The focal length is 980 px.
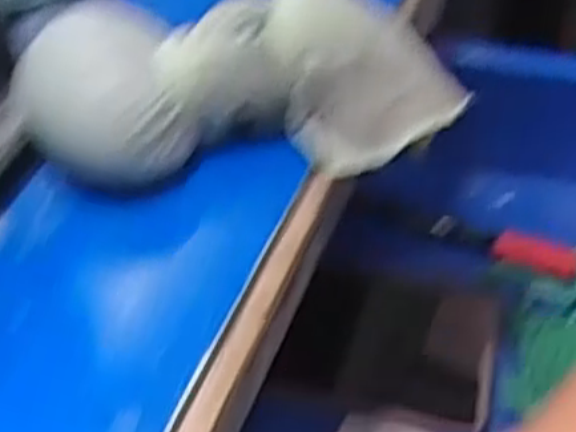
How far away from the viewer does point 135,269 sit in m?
0.344

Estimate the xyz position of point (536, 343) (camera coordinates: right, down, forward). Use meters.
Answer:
(0.113, 0.058, 0.455)

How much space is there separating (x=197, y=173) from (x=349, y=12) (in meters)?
0.076

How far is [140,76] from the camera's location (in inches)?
12.37

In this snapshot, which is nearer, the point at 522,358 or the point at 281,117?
the point at 281,117

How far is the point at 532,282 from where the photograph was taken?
47.4 centimetres

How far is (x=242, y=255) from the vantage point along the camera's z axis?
0.354 meters

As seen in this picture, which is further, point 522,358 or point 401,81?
point 522,358

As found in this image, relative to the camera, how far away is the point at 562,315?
46.3 centimetres

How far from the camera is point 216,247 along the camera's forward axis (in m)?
0.350

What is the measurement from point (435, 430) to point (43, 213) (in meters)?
0.200

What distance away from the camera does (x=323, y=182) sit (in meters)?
0.344

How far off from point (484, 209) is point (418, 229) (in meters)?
0.046

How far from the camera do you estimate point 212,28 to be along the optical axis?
32.2cm

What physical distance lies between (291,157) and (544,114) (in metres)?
0.176

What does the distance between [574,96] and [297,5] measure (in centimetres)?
19.1

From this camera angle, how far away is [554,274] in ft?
1.553

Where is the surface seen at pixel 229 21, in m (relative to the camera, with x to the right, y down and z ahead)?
(-0.019, -0.064, 0.322)

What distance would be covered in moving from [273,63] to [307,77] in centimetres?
1.3

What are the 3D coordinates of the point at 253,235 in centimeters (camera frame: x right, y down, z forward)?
(-1.3, 0.7, 35.4)

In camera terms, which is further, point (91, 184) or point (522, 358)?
point (522, 358)
